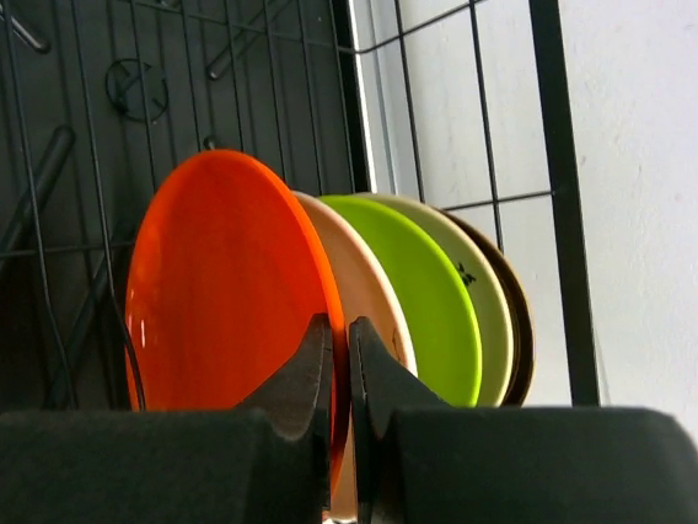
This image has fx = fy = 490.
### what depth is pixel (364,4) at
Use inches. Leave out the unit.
14.6

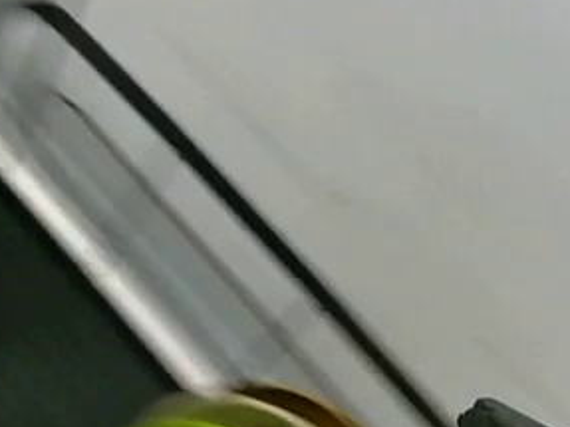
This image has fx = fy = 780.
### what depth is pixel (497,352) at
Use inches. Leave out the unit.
20.8

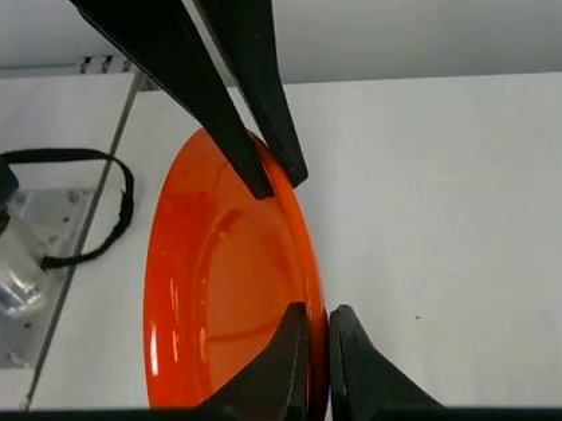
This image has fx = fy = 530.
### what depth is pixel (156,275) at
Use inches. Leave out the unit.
9.5

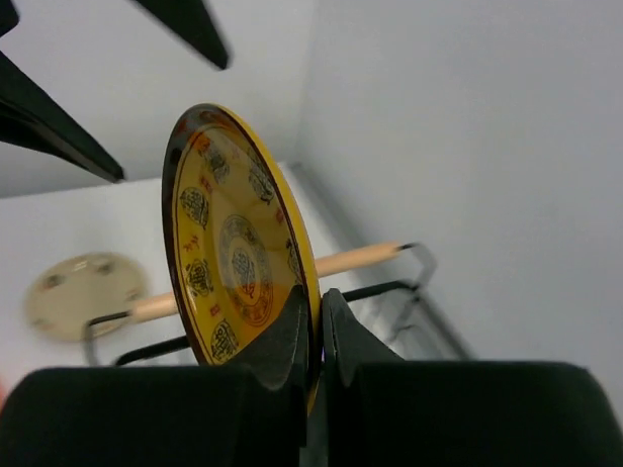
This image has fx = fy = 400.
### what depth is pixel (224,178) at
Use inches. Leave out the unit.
7.5

